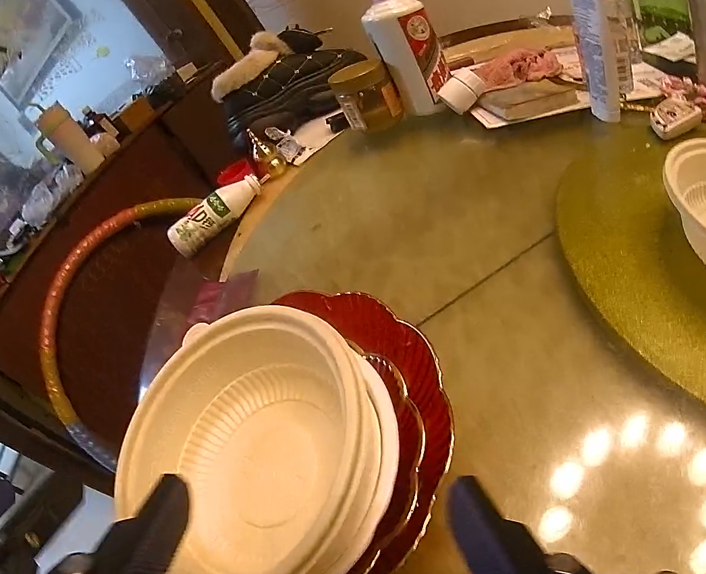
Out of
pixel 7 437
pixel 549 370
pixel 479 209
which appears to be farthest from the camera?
pixel 7 437

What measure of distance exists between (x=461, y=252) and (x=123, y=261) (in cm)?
104.0

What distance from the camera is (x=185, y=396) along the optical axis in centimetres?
21.4

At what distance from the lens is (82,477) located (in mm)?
1007

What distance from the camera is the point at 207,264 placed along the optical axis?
0.52 metres

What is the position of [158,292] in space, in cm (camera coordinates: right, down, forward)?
(-57.8, -0.2, 115.4)

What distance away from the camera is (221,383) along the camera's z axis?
0.22 metres

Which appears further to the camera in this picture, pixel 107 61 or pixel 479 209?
pixel 107 61

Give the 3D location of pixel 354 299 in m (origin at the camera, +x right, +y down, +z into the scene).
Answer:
(0.001, 0.007, 0.246)

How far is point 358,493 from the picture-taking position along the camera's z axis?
13.0 cm

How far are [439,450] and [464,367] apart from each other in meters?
0.12

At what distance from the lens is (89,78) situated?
1085mm

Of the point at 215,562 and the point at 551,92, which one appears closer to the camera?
the point at 215,562

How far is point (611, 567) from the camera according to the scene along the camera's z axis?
0.15m

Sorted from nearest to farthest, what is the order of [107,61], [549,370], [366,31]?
1. [549,370]
2. [366,31]
3. [107,61]

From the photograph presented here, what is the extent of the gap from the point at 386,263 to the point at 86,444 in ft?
3.04

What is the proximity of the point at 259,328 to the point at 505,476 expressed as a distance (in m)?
0.17

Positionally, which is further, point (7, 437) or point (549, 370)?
point (7, 437)

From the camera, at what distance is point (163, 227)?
1.16 metres

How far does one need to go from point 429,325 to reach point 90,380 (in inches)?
40.81

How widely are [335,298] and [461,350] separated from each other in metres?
0.10

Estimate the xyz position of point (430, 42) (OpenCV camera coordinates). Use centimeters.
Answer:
(9.6, -29.6, 42.9)

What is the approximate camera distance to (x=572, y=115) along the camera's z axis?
15.55 inches
